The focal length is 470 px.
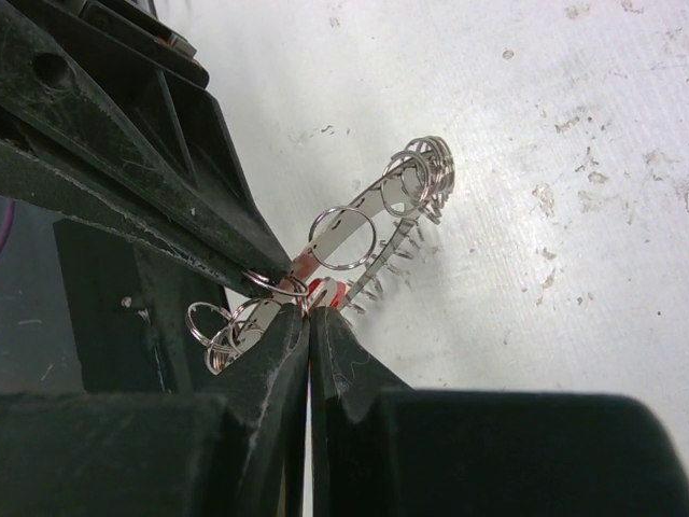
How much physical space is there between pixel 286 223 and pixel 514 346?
17.1 cm

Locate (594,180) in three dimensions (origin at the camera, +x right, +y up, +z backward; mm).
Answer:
(154, 48, -295)

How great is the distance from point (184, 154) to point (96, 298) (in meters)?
0.28

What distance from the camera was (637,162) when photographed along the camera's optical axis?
0.29 m

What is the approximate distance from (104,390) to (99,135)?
0.973 ft

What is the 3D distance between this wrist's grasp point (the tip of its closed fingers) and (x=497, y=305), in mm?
184

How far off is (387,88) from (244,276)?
0.24 meters

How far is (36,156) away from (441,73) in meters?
0.27

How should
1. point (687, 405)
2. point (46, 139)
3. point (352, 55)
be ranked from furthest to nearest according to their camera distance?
point (352, 55)
point (687, 405)
point (46, 139)

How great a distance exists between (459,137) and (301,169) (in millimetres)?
111

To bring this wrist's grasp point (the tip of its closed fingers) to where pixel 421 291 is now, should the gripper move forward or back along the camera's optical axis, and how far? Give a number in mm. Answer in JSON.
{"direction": "forward", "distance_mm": 161}

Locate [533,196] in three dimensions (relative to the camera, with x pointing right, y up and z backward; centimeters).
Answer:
(11.9, 3.9, -30.1)

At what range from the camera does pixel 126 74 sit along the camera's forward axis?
0.474 ft

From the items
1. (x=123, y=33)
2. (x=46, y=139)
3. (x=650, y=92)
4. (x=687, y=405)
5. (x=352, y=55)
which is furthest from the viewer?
(x=352, y=55)

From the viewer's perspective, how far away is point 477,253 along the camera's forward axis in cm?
30.5

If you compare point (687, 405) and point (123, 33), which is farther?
point (687, 405)

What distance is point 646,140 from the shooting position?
11.45 inches

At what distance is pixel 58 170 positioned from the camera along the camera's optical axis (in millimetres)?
121

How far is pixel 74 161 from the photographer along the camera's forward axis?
12.2 centimetres

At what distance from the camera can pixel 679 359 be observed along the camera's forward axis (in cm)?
27.3

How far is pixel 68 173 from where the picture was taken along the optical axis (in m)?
0.12

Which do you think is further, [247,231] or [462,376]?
[462,376]

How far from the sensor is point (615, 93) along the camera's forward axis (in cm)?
29.8

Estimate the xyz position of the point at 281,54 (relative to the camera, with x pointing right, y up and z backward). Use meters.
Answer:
(-0.048, 0.156, -0.354)

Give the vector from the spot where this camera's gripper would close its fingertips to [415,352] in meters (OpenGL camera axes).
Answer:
(0.057, -0.043, -0.157)

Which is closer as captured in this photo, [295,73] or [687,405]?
[687,405]

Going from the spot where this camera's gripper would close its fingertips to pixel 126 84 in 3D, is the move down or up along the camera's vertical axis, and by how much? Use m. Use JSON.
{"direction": "up", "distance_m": 0.074}
